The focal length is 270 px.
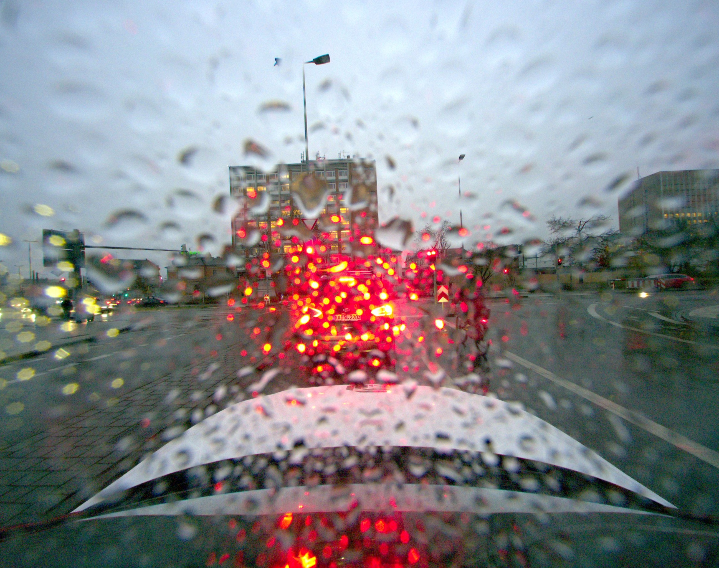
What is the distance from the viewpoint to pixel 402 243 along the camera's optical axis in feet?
52.0

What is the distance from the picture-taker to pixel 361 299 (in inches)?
191

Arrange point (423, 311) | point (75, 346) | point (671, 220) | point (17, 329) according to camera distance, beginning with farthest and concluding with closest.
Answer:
point (671, 220)
point (17, 329)
point (423, 311)
point (75, 346)

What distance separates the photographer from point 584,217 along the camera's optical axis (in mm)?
45338

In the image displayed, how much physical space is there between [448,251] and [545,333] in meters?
5.61

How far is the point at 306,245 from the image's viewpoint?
41.8 feet

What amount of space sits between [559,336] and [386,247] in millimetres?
10178

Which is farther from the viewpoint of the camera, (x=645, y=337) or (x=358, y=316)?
(x=645, y=337)

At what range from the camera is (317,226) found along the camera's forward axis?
41.8 feet

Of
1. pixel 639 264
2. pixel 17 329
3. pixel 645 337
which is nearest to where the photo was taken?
pixel 645 337

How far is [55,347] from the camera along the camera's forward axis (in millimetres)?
8200

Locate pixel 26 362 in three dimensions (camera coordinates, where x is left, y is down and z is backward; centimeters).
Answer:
(836, 195, -665)

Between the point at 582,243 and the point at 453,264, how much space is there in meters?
43.7

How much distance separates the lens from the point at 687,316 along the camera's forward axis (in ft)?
30.7

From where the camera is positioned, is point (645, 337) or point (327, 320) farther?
point (645, 337)

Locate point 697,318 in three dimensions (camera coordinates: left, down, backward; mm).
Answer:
(-10871, 1158, -8773)

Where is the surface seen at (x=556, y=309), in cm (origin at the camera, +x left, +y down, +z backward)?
(-899, 126, -1260)

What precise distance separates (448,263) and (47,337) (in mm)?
17209

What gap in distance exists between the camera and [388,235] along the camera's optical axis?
15916 mm

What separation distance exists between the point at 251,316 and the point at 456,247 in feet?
76.1

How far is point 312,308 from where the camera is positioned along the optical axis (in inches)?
191

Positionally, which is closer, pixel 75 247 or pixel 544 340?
pixel 544 340

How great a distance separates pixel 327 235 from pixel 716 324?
13.4 meters
